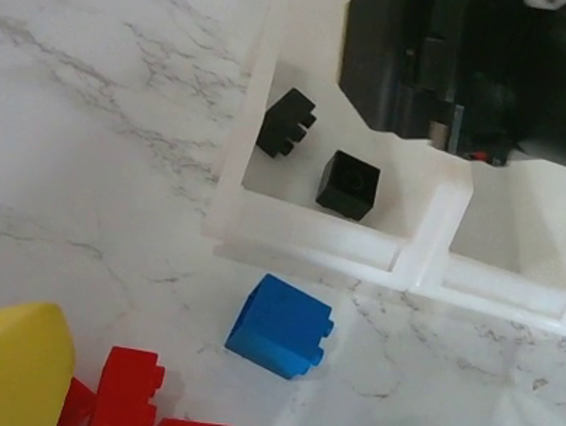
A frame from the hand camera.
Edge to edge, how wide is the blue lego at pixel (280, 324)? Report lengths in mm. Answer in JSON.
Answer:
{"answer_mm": 42}
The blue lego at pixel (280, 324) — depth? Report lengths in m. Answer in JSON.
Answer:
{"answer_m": 0.273}
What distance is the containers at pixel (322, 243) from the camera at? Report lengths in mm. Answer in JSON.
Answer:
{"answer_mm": 302}
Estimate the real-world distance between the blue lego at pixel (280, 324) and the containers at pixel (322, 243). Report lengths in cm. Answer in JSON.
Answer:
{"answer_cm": 4.9}
